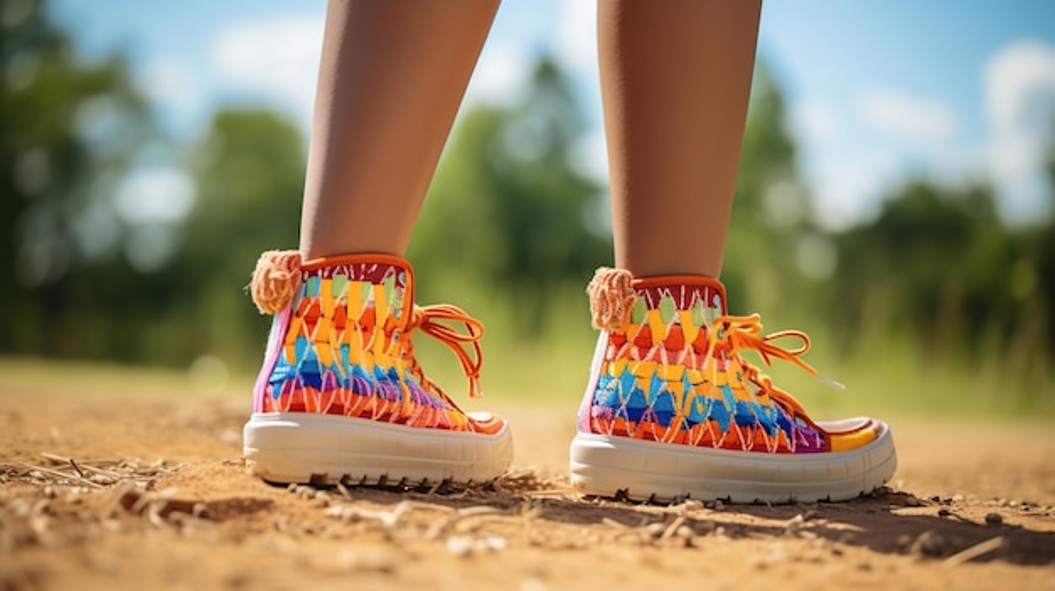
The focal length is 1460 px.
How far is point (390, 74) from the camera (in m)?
1.089
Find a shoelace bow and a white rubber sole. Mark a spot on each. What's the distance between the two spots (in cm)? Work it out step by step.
Shoelace bow: at (767, 351), depth ~ 121.7 cm
White rubber sole: at (727, 472), depth ~ 115.4 cm
Offset in the image plane ~ 10.3 cm
Depth offset = 121.7 - 115.4 = 6.3 cm
Distance = sqrt(offset in the image plane**2 + depth offset**2) = sqrt(10.3**2 + 6.3**2) = 12.1 cm
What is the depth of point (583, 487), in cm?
114.9
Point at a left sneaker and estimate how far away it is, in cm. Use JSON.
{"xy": [706, 404], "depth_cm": 116.1}
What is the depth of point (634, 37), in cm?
113.8
